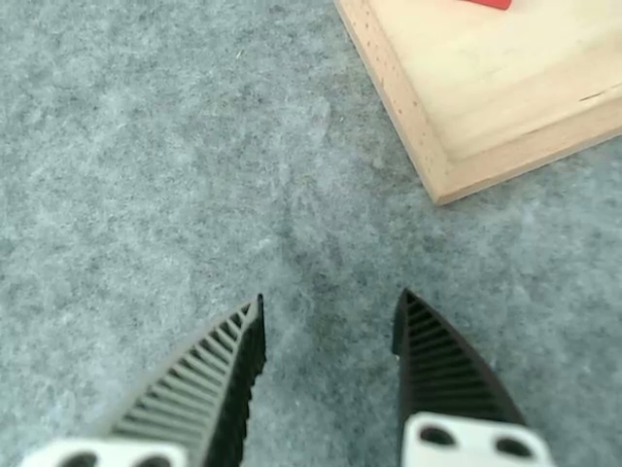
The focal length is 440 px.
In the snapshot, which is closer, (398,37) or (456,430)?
(456,430)

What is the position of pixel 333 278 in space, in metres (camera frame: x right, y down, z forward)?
(0.008, 0.016, 0.153)

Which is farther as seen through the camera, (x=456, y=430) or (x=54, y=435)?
(x=54, y=435)

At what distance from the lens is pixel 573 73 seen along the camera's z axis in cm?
15.5

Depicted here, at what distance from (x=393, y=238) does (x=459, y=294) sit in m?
0.028

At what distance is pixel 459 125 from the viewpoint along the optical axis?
0.514 feet

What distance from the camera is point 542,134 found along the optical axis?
149 millimetres

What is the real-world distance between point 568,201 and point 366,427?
0.100 m

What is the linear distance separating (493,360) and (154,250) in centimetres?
12.4

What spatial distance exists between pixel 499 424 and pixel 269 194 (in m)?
0.110

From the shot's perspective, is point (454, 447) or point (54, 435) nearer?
point (454, 447)

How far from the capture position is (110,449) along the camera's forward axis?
71 mm

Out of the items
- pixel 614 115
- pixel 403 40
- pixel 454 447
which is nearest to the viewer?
pixel 454 447

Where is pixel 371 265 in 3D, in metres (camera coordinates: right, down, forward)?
(0.021, 0.011, 0.153)

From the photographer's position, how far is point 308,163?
16.4 centimetres

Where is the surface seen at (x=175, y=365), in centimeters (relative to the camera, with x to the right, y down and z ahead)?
(-2.9, 2.8, 9.5)

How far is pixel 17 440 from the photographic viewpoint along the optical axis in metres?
0.155

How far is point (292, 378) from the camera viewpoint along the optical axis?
14.8cm

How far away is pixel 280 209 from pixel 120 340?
0.074 metres

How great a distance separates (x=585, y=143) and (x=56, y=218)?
0.194 m

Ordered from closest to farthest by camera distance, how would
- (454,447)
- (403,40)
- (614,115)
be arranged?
(454,447) → (614,115) → (403,40)

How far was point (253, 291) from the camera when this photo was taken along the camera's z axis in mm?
156

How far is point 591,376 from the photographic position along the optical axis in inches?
5.33
